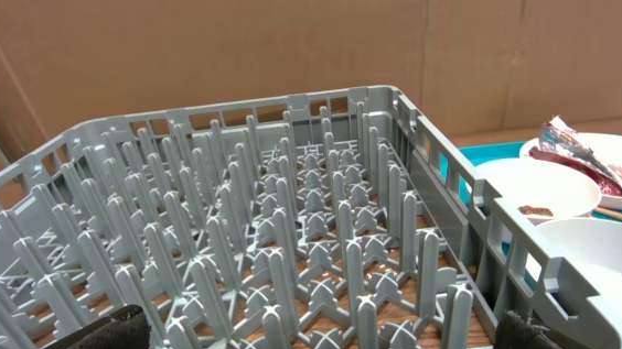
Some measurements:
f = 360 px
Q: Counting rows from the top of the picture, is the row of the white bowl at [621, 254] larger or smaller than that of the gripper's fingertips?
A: Smaller.
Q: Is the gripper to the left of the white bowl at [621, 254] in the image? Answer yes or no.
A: Yes.
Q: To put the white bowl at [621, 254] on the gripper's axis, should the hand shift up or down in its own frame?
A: Down.
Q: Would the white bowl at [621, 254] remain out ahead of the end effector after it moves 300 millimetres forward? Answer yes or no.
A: No.
